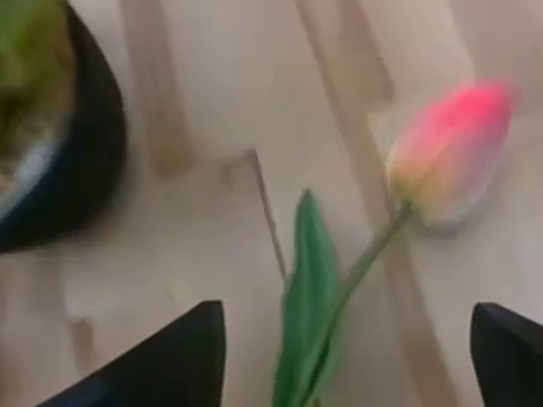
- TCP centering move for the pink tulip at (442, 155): Right: 0.03 metres, then up: 0.02 metres.
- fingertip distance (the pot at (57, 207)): 0.12 metres.
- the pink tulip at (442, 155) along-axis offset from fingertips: 0.07 metres.
